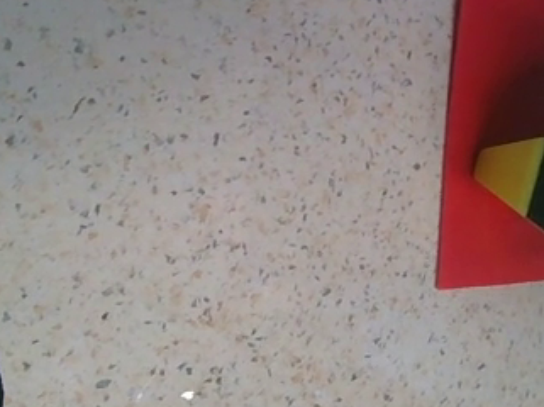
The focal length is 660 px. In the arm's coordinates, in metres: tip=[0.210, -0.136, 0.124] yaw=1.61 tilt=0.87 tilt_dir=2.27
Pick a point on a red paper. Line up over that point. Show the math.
Red paper: pixel (512, 4)
Spot straight below the gripper: (25, 258)
Offset right in the image ≈ 0.238 m
Offset up in the image ≈ 0.102 m
Image right, in the arm's axes = (cos(yaw), sin(yaw)) = (cos(1.61), sin(1.61)) = (-0.039, 0.999)
Image up, in the arm's axes = (-sin(yaw), cos(yaw)) = (-0.999, -0.039)
Move = offset right * image right + offset up * image up = 0.238 * (-0.039, 0.999) + 0.102 * (-0.999, -0.039) = (-0.111, 0.234) m
Target = tip + move = (0.210, -0.136) + (-0.111, 0.234) = (0.099, 0.098) m
Length of the move = sqrt((-0.111)^2 + 0.234^2) = 0.259 m
Lined up before the move (within 0.02 m)? 0.259 >= 0.02, so no
